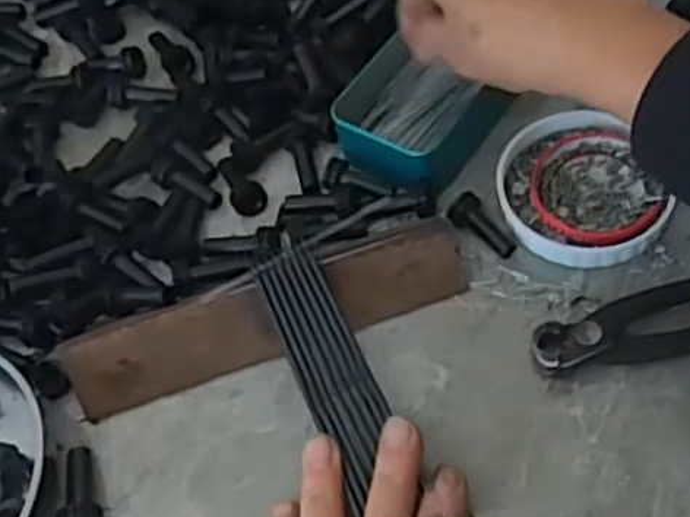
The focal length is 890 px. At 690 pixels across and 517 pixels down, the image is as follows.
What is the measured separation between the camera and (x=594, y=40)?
1.113ft

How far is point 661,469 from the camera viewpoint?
367 mm

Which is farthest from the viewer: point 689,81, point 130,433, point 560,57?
point 130,433

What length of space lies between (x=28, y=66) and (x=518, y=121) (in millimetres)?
307

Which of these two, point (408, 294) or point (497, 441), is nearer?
point (497, 441)

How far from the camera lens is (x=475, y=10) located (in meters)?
0.37

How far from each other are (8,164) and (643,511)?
0.37m

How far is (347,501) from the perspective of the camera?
0.37 meters

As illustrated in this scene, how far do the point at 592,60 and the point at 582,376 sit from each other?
14.3 centimetres

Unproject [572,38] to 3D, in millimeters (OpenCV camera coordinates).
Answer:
(91, -88, 345)

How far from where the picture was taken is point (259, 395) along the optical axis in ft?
1.40

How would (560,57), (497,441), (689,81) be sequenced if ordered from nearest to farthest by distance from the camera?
(689,81), (560,57), (497,441)

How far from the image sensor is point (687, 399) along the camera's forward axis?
0.38 meters

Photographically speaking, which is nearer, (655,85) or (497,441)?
(655,85)

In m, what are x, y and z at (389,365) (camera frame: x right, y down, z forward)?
(0.022, 0.050, 0.421)

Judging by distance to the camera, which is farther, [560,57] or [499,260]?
[499,260]

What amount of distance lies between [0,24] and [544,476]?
43.7cm

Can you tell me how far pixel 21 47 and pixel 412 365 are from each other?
33.8 cm

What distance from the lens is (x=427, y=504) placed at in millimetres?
355

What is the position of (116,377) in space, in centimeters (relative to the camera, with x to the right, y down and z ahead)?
(-10.1, 5.4, 42.9)

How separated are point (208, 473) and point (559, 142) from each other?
23.9 cm

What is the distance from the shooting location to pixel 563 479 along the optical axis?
1.215ft

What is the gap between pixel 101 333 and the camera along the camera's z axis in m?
0.43
